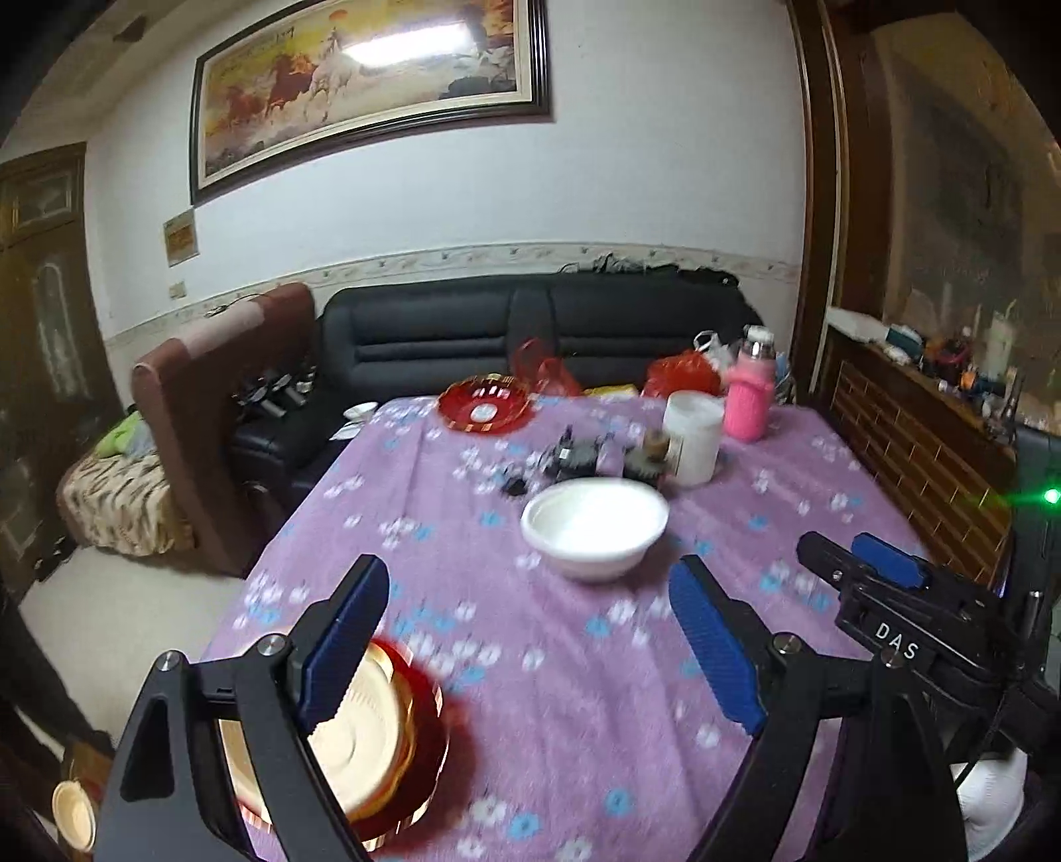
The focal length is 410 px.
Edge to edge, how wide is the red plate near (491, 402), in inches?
~6.5 inches
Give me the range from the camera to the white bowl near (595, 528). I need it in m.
~0.462 meters
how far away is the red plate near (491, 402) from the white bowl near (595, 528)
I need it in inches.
~14.3 inches
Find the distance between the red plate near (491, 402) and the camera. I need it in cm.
~74.6 centimeters
